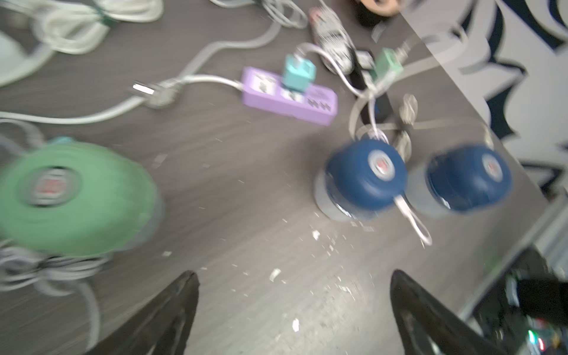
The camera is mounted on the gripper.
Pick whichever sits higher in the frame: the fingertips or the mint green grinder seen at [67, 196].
The mint green grinder seen at [67, 196].

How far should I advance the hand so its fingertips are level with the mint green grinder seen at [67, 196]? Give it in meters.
0.06 m forward.

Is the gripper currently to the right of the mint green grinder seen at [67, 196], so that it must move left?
Yes.

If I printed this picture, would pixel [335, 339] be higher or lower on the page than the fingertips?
Lower.

